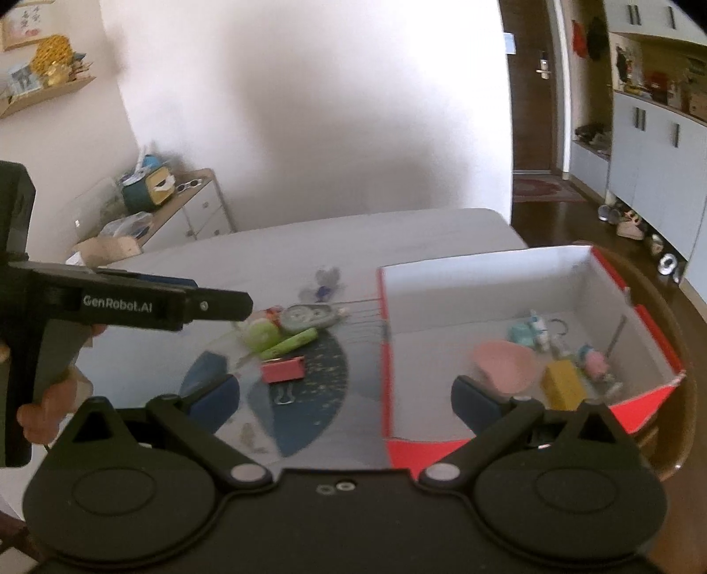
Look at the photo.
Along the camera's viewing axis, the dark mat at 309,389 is 370 millimeters out.
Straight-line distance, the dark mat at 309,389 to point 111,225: 887 millimeters.
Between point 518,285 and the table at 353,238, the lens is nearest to point 518,285.
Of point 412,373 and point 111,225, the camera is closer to point 412,373.
